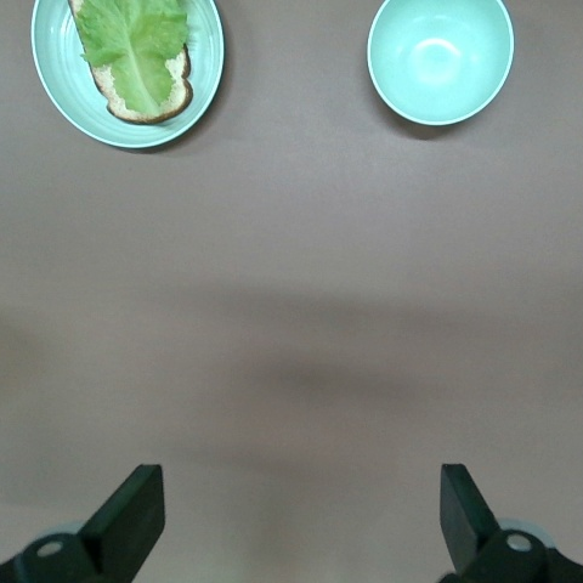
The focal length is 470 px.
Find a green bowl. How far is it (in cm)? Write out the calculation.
Pixel: (439, 54)
Endpoints: (368, 62), (510, 62)
Apparent size = 510 − 368 = 142 px
True size ≈ 13.4 cm
Depth = focal length × true size ÷ apparent size = 470 × 13.4 ÷ 142 = 44.4 cm
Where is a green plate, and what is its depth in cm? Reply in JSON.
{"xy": [63, 72], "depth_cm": 49.2}
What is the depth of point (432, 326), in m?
0.540
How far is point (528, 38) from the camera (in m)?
0.477
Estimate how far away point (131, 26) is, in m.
0.460
